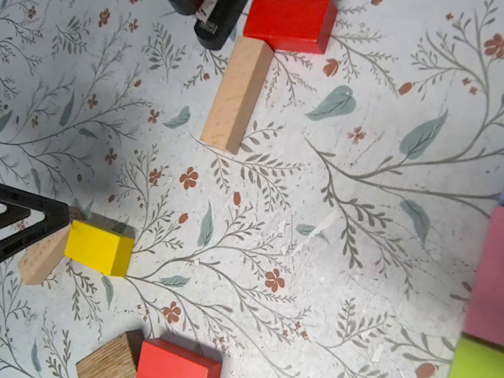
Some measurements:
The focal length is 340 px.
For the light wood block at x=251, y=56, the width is 2.8 cm.
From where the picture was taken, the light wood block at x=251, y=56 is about 23.8 cm away.
